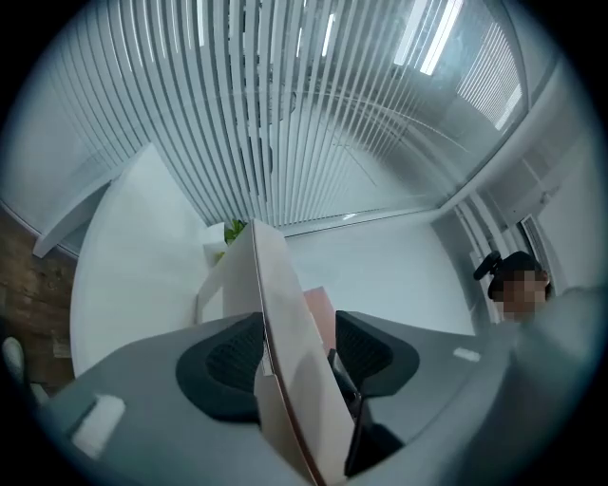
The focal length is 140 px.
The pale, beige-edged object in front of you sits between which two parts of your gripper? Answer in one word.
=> Fingers
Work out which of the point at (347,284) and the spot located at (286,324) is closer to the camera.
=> the spot located at (286,324)
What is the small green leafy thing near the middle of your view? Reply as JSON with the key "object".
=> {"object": "plant"}
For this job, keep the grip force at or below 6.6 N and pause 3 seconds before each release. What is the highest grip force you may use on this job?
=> The highest grip force I may use is 6.6 N.
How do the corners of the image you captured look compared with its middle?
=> Much darker, nearly black
